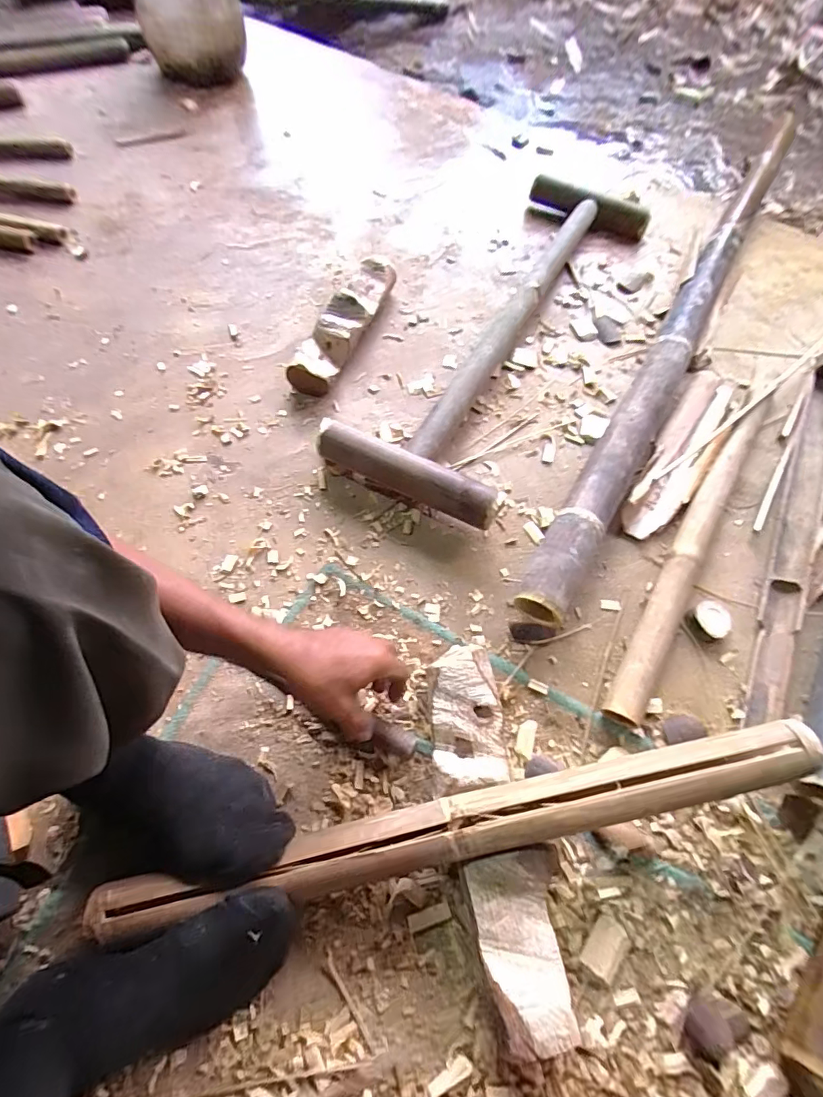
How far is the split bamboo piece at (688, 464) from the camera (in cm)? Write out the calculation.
Edge pixels: (716, 374), (634, 539)
True span: about 27.9 cm
Span in the image = sqrt((716 - 634)^2 + (539 - 374)^2) = 184 px
Focal length: about 480 px
Depth = focal length * true span / span in the image = 480 * 27.9 / 184 = 72.8 cm
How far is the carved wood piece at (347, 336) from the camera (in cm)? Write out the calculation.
Edge pixels: (384, 261), (298, 393)
True span: about 26.3 cm
Span in the image = sqrt((384 - 298)^2 + (393 - 261)^2) = 158 px
Depth = focal length * true span / span in the image = 480 * 26.3 / 158 = 79.9 cm
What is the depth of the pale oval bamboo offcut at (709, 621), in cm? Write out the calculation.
Edge pixels: (686, 619), (732, 619)
True span: about 5.9 cm
Span in the image = 732 - 686 = 46 px
Depth = focal length * true span / span in the image = 480 * 5.9 / 46 = 61.6 cm
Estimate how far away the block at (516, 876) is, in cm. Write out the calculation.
Edge pixels: (455, 646), (550, 1058)
True span: about 41.7 cm
Span in the image = sqrt((550 - 455)^2 + (1058 - 646)^2) = 423 px
Depth = focal length * true span / span in the image = 480 * 41.7 / 423 = 47.3 cm
